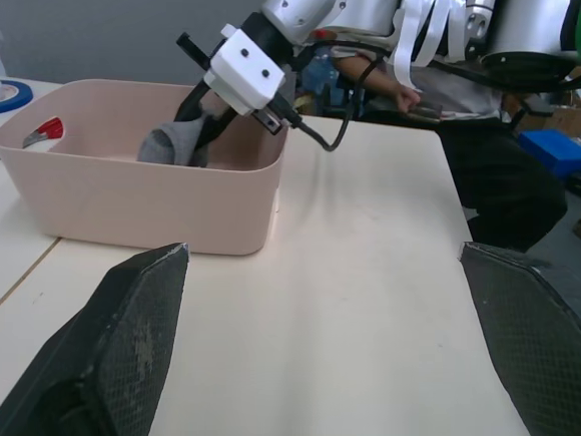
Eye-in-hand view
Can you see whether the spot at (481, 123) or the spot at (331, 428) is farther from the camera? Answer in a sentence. Looking at the spot at (481, 123) and the spot at (331, 428), the one further back is the spot at (481, 123).
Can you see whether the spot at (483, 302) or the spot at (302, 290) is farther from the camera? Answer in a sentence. Looking at the spot at (483, 302) and the spot at (302, 290), the one further back is the spot at (302, 290).
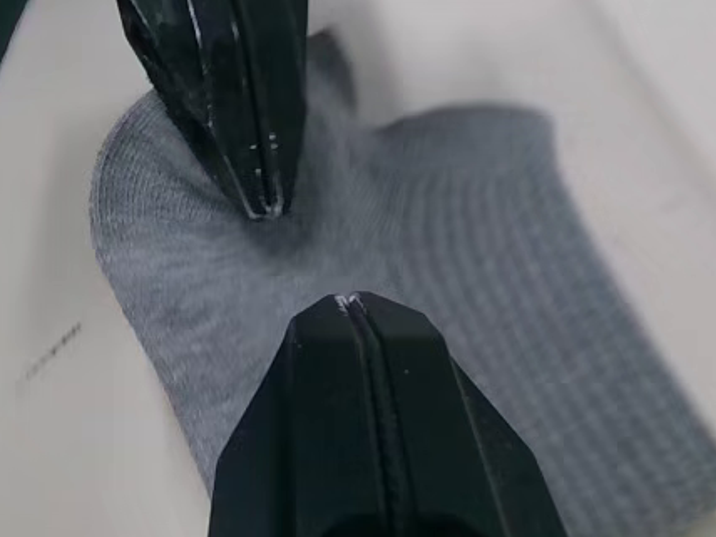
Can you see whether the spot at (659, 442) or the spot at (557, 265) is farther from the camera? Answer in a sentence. Looking at the spot at (659, 442) and the spot at (557, 265), the one further back is the spot at (557, 265).
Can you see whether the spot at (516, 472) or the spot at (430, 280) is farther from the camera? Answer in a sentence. Looking at the spot at (516, 472) and the spot at (430, 280), the one further back is the spot at (430, 280).
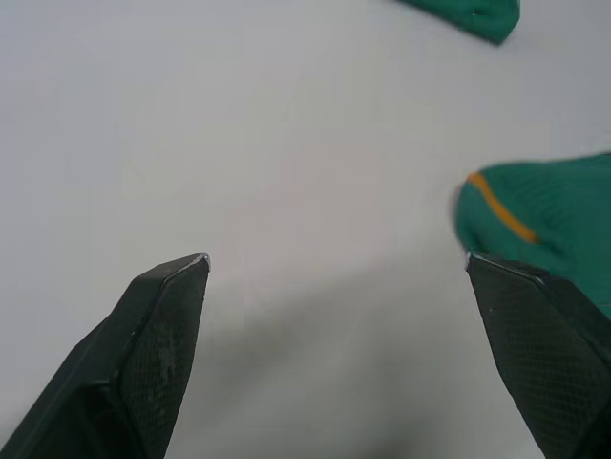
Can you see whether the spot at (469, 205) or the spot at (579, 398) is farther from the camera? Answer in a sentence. Looking at the spot at (469, 205) and the spot at (579, 398), the one further back is the spot at (469, 205).
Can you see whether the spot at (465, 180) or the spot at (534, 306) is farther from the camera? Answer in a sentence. Looking at the spot at (465, 180) and the spot at (534, 306), the one further back is the spot at (465, 180).
